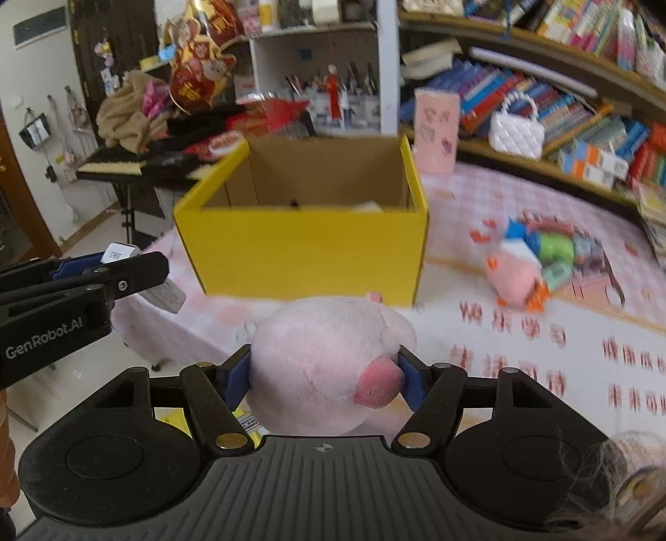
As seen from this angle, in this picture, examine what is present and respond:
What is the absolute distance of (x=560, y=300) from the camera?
0.30m

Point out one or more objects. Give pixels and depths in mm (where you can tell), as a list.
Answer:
- yellow box (300,250): 281 mm
- pale pink plush toy (329,354): 112 mm
- white handbag (516,131): 505 mm
- pink cylinder (437,129): 487 mm
- staple box (165,294)

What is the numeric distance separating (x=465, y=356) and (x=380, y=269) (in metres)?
0.12

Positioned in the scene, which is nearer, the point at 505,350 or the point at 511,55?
the point at 505,350

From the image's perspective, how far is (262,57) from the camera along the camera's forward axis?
0.73 meters

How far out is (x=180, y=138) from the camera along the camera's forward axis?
690 mm

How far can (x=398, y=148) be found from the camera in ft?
1.30

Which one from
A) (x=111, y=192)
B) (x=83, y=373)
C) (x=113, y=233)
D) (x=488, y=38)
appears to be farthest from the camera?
(x=111, y=192)

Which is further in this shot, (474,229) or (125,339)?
(125,339)

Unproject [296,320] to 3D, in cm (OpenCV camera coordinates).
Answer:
(-1.0, 1.7, 12.3)

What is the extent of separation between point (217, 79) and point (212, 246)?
72.2cm

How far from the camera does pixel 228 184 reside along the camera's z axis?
37.6cm

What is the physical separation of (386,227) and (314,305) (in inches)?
5.72

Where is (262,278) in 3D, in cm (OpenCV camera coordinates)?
(-6.0, 0.1, 31.5)

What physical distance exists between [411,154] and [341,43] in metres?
0.74

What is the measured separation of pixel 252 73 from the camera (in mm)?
788

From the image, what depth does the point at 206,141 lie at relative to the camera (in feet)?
2.24

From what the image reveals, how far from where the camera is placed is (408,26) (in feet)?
1.70
